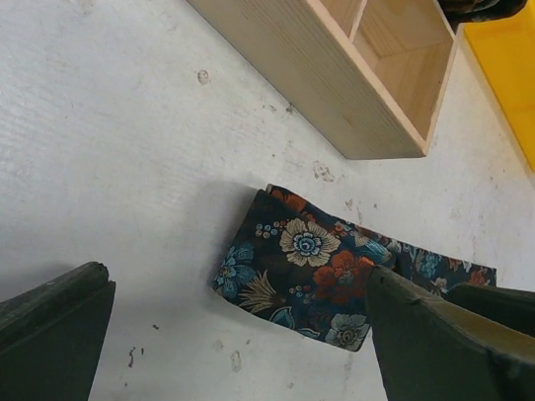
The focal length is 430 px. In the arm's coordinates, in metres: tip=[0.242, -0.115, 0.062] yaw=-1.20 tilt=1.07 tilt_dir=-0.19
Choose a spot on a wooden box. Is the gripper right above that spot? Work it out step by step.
Wooden box: pixel (346, 40)
Spot straight below the gripper: (152, 256)
Error right in the picture ≈ 0.063 m
Error up in the picture ≈ 0.095 m
Picture right, in the arm's axes = (cos(yaw), sin(yaw)) = (cos(-1.20), sin(-1.20)) = (0.362, -0.932)
Picture up, in the arm's axes = (-sin(yaw), cos(yaw)) = (0.932, 0.362)
Move = error right · picture right + error up · picture up = 0.063 · (0.362, -0.932) + 0.095 · (0.932, 0.362) = (0.111, -0.024) m
Goal = tip + move = (0.242, -0.115) + (0.111, -0.024) = (0.353, -0.139) m
Length of the move = √(0.111² + (-0.024)²) = 0.114 m
Lined up (within 0.02 m)? 0.114 ≥ 0.02, so no
